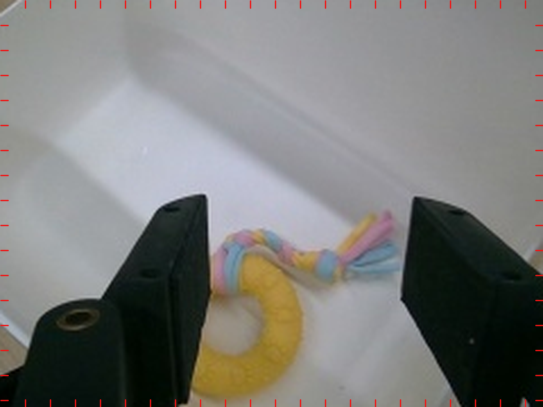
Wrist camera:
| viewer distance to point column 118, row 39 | 29.9cm |
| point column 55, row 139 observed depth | 29.7cm |
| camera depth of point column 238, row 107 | 30.6cm |
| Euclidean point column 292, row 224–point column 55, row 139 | 15.3cm |
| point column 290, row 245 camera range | 26.0cm |
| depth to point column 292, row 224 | 27.7cm |
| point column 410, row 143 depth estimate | 25.8cm |
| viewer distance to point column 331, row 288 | 26.0cm |
